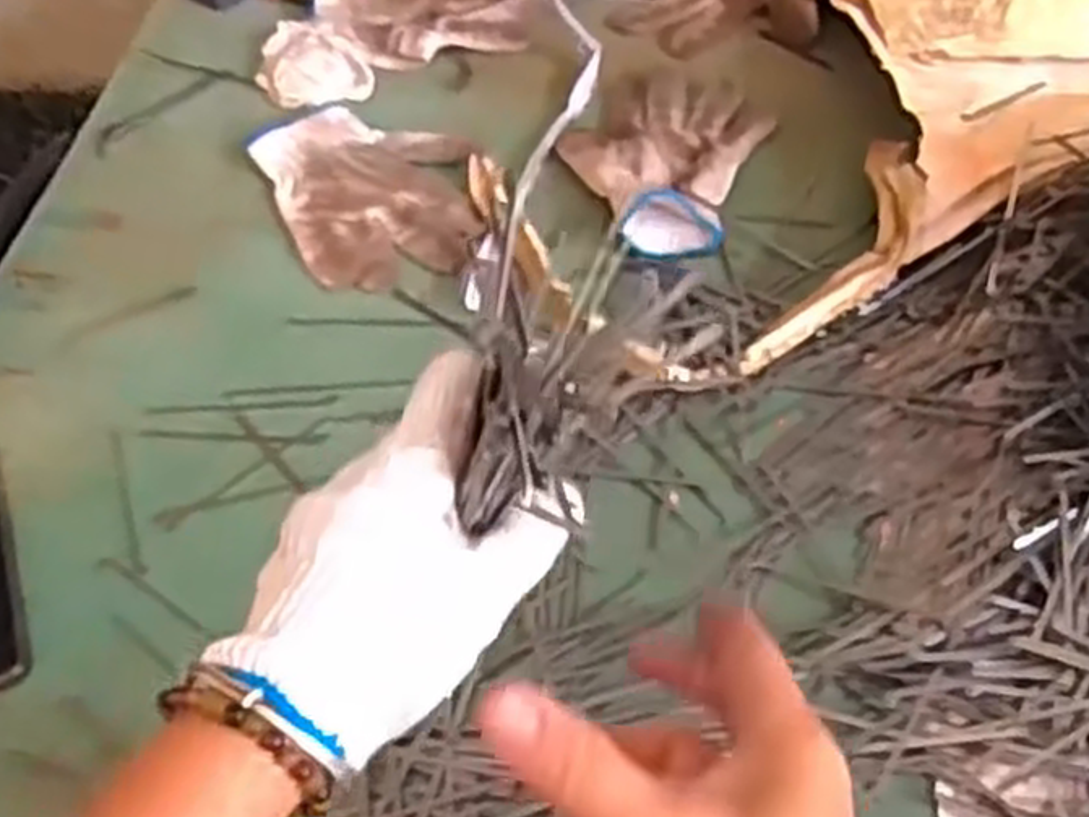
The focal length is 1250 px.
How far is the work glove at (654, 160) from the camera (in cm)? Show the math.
Endpoints: (596, 124), (719, 246)
Actual span: about 11.7 cm
Apparent span = sqrt((719 - 596)^2 + (246 - 124)^2) = 173 px
Depth = focal length * actual span / apparent span = 1250 * 11.7 / 173 = 84.5 cm
